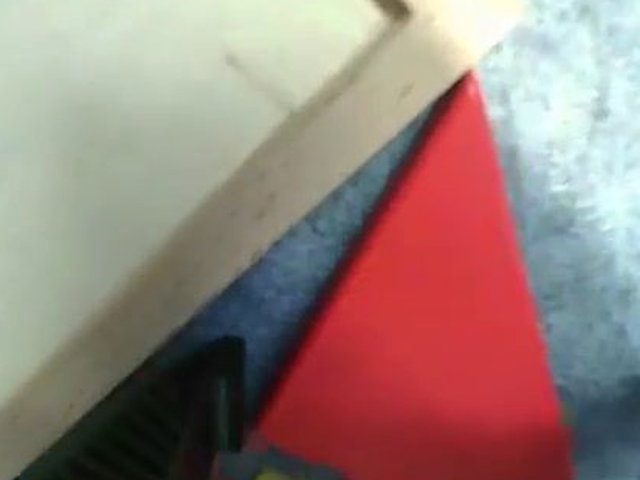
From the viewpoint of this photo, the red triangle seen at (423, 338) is 107 millimeters away.
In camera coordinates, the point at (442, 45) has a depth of 83 millimeters.
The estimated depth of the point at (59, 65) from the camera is 92 millimeters.
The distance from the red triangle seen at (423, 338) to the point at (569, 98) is 40 millimeters.
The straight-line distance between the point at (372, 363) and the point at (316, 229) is 22 millimeters.
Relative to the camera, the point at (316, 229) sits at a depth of 106 millimeters.
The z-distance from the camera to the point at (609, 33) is 93 millimeters.
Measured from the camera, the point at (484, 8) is 82 millimeters away.
